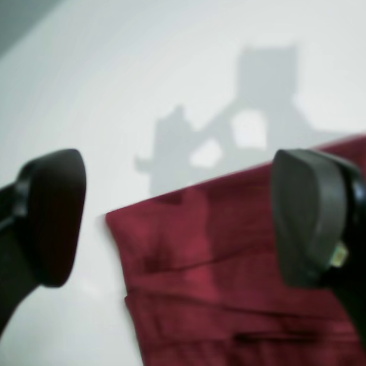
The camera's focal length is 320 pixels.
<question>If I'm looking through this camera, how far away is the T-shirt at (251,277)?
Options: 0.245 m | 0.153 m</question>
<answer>0.245 m</answer>
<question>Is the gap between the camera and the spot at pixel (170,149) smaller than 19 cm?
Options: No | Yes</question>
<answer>No</answer>
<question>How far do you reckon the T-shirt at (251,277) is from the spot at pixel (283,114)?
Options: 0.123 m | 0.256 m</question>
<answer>0.123 m</answer>
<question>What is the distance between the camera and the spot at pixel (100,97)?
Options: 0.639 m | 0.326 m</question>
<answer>0.326 m</answer>
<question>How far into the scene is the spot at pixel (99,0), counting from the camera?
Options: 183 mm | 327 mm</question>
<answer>327 mm</answer>
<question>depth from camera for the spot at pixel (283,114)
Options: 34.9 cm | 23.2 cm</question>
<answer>23.2 cm</answer>
